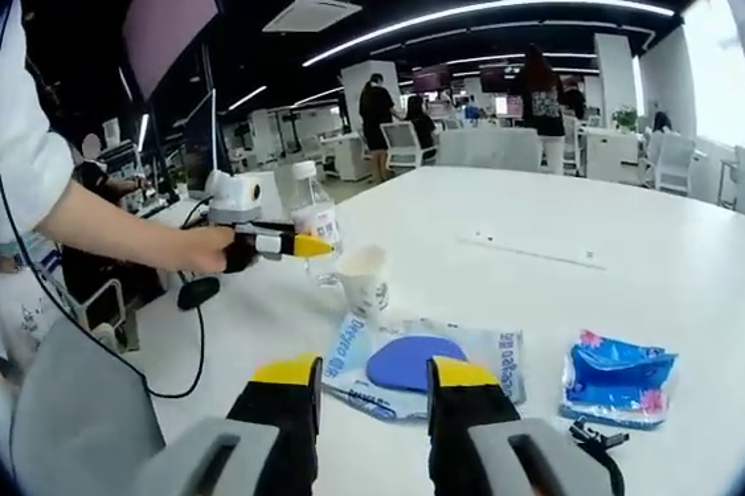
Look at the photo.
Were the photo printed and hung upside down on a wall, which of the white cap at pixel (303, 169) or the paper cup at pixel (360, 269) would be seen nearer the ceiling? the paper cup
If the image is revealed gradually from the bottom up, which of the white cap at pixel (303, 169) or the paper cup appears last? the white cap
